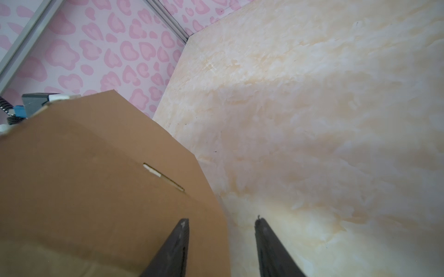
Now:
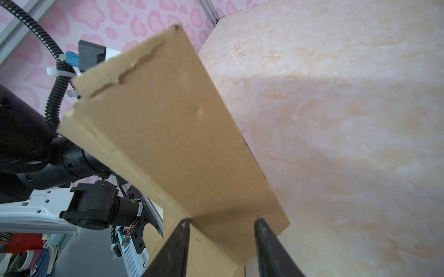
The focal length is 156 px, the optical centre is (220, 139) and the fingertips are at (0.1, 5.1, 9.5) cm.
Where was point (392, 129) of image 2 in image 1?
[329, 115]
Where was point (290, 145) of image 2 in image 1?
[253, 144]
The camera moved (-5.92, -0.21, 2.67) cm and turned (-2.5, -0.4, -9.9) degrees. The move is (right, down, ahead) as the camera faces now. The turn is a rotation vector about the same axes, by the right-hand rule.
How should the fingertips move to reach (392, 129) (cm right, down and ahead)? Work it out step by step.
Same point in image 1: (329, 115)
Lens distortion: small
Corrected for the turn = (329, 115) rotated by (2.5, 0.4, 9.9) degrees = (334, 127)
Parallax in x = 334 - 392 = -58 px
Pixels from centre = 334 - 220 = 114 px
Depth = (focal length · move right - pixels from centre · move ahead) / parallax = (156 · (-5.92) - 114 · 2.67) / (-58) = (-923.52 - 304.38) / (-58) = -1227.9 / (-58) = 21.2 cm
Right of the camera ≈ 23.6 cm
Down from the camera ≈ -1.2 cm
Offset = (right, down, depth) - fingertips = (23.6, -1.2, 21.2) - (0.1, 5.1, 9.5) = (23.5, -6.3, 11.7) cm
Would the fingertips close on that exact spot? no
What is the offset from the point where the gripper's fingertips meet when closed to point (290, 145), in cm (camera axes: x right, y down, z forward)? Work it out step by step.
Same point in image 1: (253, 144)
Lens distortion: small
Corrected for the turn = (253, 144) rotated by (2.5, 0.4, 9.9) degrees = (253, 143)
Parallax in x = 253 - 290 = -37 px
Pixels from centre = 253 - 220 = 33 px
Depth = (focal length · move right - pixels from centre · move ahead) / parallax = (156 · (-5.92) - 33 · 2.67) / (-37) = (-923.52 - 88.11) / (-37) = -1011.63 / (-37) = 27.3 cm
Right of the camera = (x - centre x) · depth / focal length = (290 - 220) · 27.3 / 156 = 12.2 cm
Down from the camera = (y - centre y) · depth / focal length = (145 - 139) · 27.3 / 156 = 1.1 cm
Offset = (right, down, depth) - fingertips = (12.2, 1.1, 27.3) - (0.1, 5.1, 9.5) = (12.1, -4.0, 17.8) cm
Would the fingertips close on that exact spot? no
